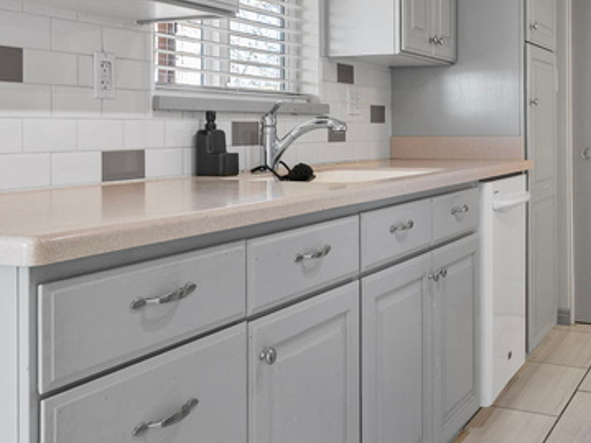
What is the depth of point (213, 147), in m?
2.348
